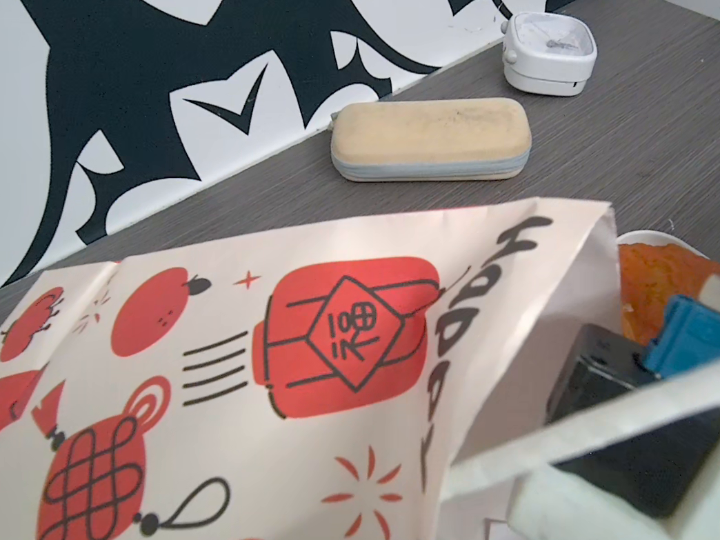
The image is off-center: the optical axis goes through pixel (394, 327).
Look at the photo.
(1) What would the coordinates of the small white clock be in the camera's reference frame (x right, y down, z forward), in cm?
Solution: [14.0, -24.9, 46.9]
